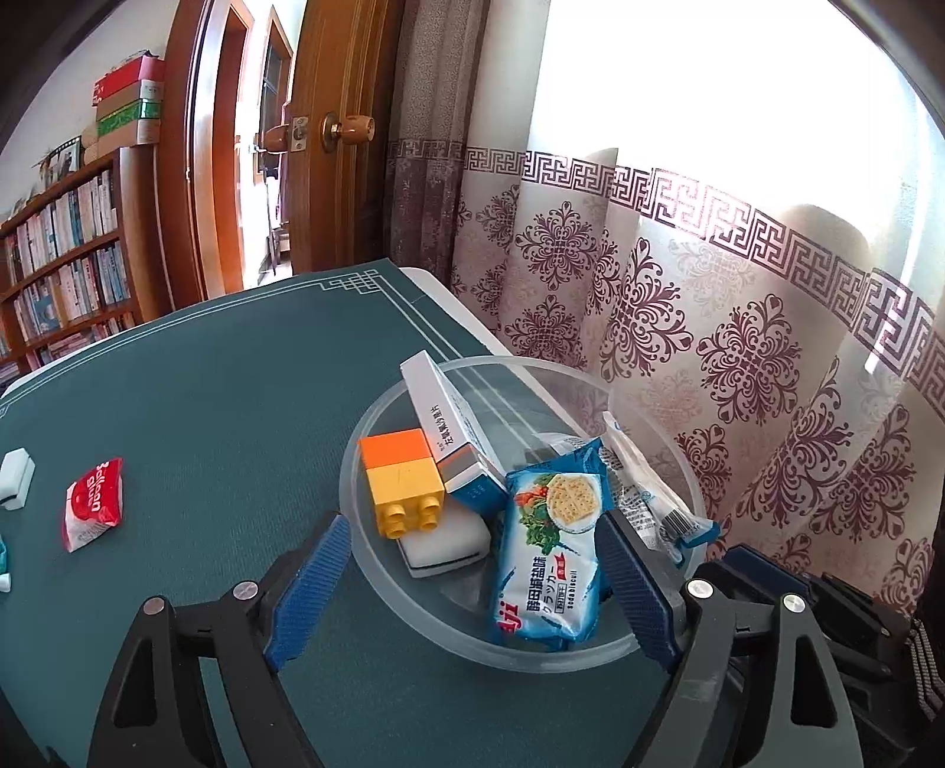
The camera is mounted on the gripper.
If someone at the camera is told to take the leftmost of the two, which do they pick, the orange-yellow block located at (405, 481) or the blue cracker packet located at (549, 572)?
a. the blue cracker packet b. the orange-yellow block
b
Facing the camera, which way do I nudge the blue cracker packet located at (549, 572) so it gets nearer the orange-yellow block located at (405, 481), my left or right?
a. left b. right
b
